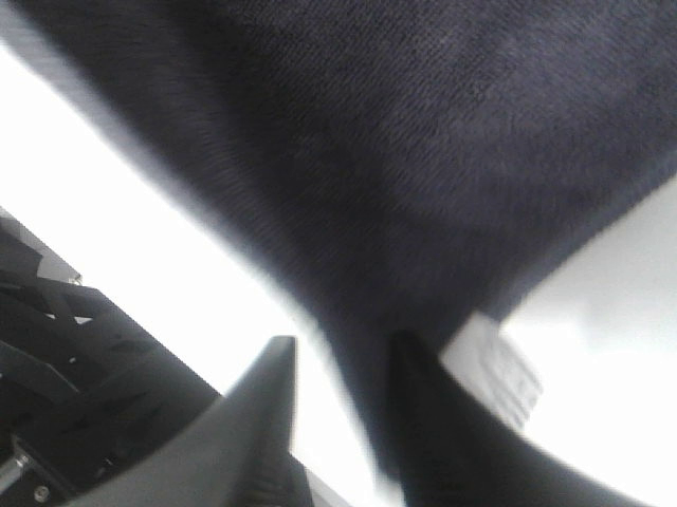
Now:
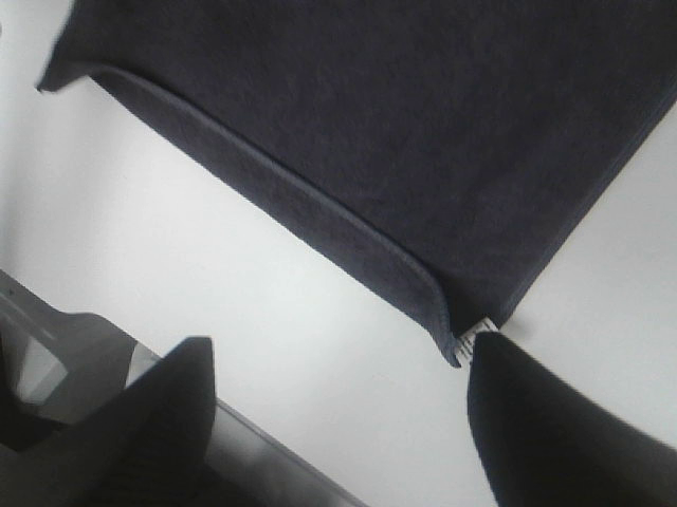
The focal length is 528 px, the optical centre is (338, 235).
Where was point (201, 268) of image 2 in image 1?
[14, 91]
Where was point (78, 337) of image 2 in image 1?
out of view
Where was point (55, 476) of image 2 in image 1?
on the gripper
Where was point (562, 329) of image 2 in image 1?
[627, 293]
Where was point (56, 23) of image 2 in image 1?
out of view
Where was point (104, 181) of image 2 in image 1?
out of view
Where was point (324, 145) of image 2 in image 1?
out of view
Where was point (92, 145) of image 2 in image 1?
out of view
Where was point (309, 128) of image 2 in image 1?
out of view
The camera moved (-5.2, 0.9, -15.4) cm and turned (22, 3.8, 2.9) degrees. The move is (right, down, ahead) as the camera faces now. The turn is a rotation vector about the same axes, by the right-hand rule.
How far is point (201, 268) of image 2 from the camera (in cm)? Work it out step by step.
Match in image 1: (14, 91)
Lens distortion: small
Corrected for the turn = (14, 91) rotated by (-22, -3.8, -2.9) degrees = (-30, 313)
Shift in x = -30 − 201 = -231 px
Pixels from centre = -30 − 338 = -368 px
Depth = (focal length × move right − pixels from centre × move ahead) / shift = (528 × (-5.2) − (-368) × (-15.4)) / (-231) = (-2745.6 − 5667.2) / (-231) = -8412.8 / (-231) = 36.4 cm
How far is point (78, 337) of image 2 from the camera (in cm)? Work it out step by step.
Match in image 1: out of view, so can't triangulate
Depth by eye ≈ 43.4 cm
